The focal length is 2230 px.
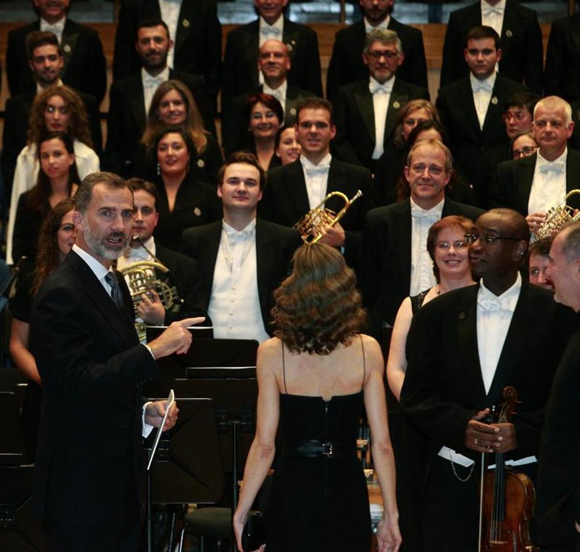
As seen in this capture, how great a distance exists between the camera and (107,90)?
19.5m

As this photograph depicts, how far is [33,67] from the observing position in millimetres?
15742

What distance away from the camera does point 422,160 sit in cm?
1162

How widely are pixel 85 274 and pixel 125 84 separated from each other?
8838 mm

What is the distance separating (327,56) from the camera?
1980 cm

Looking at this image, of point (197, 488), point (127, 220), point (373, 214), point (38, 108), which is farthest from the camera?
point (38, 108)

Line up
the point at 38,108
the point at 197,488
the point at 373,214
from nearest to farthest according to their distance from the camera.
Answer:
the point at 197,488, the point at 373,214, the point at 38,108

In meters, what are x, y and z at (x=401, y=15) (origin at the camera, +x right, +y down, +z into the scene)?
(1.06, -2.49, 21.28)

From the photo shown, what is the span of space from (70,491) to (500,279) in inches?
87.3

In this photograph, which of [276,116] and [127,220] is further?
[276,116]

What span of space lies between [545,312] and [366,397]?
112cm

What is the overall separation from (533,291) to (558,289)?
1.47m

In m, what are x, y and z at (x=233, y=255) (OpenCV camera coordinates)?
(-0.31, -0.11, 12.10)

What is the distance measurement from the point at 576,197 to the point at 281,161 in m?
2.45

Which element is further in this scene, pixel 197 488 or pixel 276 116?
pixel 276 116

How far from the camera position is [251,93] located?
15.3m

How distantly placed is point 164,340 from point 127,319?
49 cm

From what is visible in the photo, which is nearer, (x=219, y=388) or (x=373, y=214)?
(x=219, y=388)

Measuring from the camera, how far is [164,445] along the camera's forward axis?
9195 mm

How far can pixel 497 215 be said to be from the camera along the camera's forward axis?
8750 mm

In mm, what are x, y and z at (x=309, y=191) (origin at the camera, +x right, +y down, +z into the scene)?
(119, -508, 13305)

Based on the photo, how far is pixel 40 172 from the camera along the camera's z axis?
13531 millimetres

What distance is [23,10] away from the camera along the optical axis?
2130 centimetres
